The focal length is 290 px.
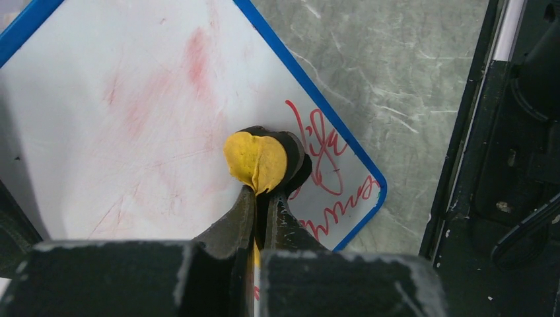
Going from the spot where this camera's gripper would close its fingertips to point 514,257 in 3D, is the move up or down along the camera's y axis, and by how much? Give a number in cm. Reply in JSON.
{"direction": "down", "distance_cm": 3.8}

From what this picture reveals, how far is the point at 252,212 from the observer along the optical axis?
10.5cm

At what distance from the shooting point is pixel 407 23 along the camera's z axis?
0.812 ft

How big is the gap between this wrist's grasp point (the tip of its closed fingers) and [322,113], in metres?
0.055

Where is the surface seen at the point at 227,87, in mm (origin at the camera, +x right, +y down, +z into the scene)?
(-24, -34, 134)

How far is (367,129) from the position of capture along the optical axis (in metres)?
0.234

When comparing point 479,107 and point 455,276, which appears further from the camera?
point 479,107

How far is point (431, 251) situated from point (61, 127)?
22.3 centimetres

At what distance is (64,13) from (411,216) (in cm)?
22.2

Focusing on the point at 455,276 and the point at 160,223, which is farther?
the point at 455,276

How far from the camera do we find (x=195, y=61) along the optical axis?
0.124 m

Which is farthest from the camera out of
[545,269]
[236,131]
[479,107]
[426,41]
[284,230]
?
[426,41]

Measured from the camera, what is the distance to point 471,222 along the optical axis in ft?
0.626

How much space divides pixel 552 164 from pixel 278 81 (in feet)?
0.592

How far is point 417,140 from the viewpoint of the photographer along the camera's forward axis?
21.8cm

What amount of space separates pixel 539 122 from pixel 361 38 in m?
0.148

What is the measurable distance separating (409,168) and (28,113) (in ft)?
0.732

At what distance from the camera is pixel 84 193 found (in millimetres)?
128

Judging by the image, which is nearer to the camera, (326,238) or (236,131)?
(236,131)

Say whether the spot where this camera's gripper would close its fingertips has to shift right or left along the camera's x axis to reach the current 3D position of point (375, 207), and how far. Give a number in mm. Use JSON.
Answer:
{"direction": "right", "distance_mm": 78}

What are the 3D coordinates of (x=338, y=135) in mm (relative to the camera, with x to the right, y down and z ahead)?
(36, -15, 173)

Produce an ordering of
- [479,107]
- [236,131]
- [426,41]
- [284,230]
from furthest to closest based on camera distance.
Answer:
1. [426,41]
2. [479,107]
3. [236,131]
4. [284,230]

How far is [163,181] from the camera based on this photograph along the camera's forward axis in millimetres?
141

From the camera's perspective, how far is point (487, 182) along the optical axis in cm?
19.0

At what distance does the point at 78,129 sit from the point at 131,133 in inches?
0.77

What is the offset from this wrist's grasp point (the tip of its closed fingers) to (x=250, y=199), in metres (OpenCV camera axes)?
(-0.006, -0.001, -0.030)

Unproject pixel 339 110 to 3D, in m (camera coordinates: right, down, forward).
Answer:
(0.052, -0.043, 0.247)
